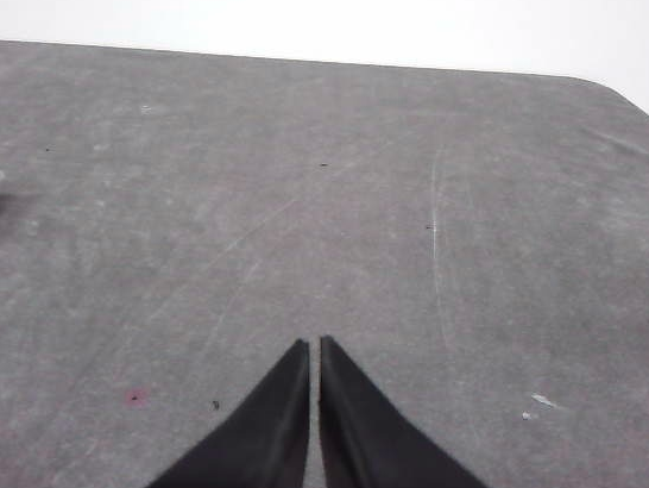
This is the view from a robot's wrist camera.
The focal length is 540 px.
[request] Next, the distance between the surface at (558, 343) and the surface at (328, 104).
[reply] Close to 358 mm.
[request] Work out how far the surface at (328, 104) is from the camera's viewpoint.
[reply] I'd estimate 568 mm.
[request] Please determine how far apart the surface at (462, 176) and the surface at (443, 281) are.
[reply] They're about 148 mm apart.
